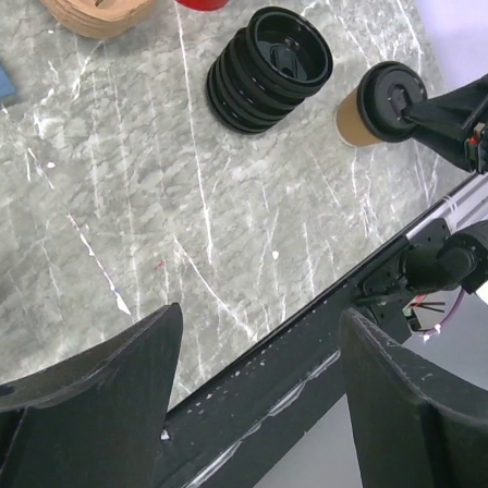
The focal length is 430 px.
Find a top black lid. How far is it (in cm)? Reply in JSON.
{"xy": [390, 87], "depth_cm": 45.8}
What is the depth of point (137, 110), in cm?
41.8
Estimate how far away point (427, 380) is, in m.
0.08
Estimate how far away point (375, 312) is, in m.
0.56
